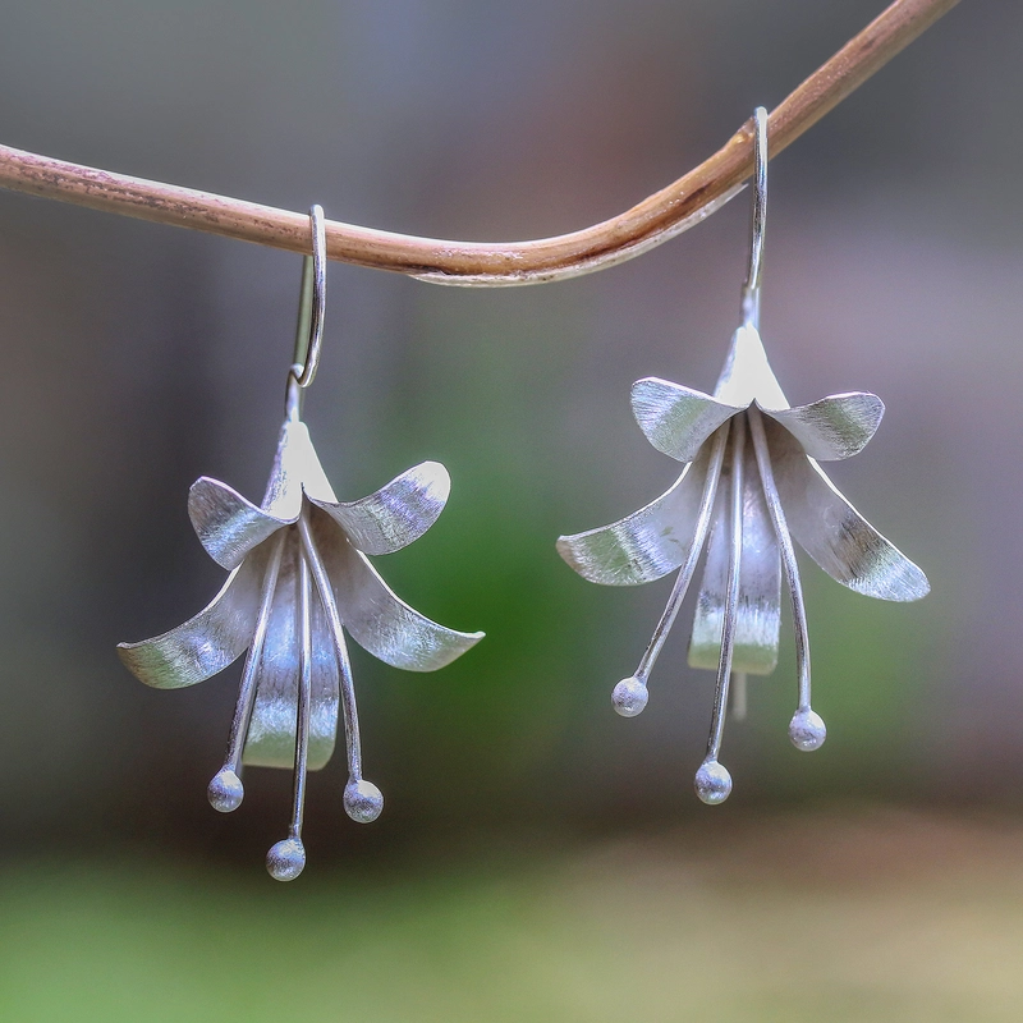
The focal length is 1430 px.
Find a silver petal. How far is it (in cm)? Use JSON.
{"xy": [751, 583], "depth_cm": 9.7}
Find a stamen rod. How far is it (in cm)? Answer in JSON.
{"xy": [730, 593], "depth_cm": 9.2}
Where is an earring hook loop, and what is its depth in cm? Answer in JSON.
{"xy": [758, 219], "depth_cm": 9.3}
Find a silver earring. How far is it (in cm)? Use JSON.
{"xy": [742, 522], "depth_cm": 9.5}
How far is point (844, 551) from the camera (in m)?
0.09
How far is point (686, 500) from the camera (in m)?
0.10
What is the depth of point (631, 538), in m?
0.09
